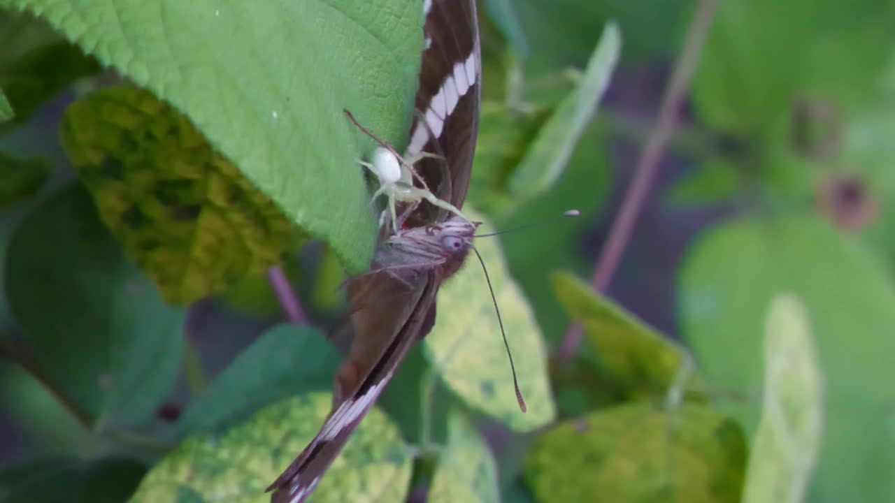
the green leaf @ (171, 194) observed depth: 96 millimeters
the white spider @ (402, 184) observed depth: 104 millimeters
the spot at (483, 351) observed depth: 113 millimeters
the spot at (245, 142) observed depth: 75 millimeters
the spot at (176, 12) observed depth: 76 millimeters
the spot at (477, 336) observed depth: 113 millimeters
